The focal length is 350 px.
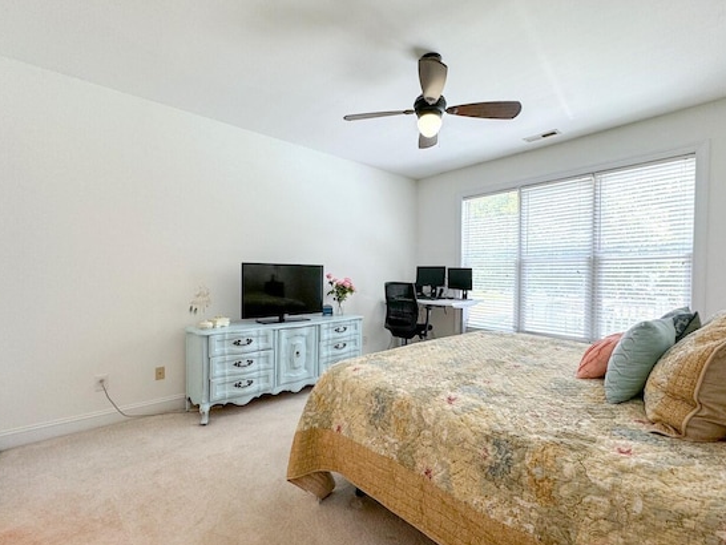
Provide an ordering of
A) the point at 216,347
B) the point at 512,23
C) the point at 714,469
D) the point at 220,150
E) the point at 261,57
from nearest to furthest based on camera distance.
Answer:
the point at 714,469
the point at 512,23
the point at 261,57
the point at 216,347
the point at 220,150

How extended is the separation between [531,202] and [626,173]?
0.95 metres

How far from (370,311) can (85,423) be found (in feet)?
9.99

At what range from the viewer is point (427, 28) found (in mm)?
2086

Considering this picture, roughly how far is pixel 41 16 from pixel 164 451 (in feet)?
8.86

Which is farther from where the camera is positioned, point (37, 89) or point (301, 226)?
point (301, 226)

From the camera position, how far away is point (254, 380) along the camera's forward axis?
3057 millimetres

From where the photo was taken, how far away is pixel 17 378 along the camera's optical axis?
8.05 feet

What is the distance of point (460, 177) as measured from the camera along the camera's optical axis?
4.78 m

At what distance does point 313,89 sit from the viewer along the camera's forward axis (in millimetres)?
2798

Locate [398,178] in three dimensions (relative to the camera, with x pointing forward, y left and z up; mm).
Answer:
(5082, -526, 1342)

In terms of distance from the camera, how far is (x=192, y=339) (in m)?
2.96

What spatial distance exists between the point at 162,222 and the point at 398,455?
109 inches

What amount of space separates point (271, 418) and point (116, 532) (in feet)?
4.56

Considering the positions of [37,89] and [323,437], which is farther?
[37,89]

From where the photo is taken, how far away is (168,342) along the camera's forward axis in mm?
3063

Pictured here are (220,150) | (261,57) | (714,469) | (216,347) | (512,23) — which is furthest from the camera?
(220,150)

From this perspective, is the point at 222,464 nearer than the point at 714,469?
No

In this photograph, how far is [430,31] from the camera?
2.11 meters

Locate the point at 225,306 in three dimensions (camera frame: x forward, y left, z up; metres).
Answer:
(3.41, 1.32, -0.34)

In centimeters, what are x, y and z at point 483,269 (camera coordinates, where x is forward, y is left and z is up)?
(456, -161, 3)

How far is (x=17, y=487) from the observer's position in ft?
6.36

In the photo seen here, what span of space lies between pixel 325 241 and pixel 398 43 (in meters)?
2.33
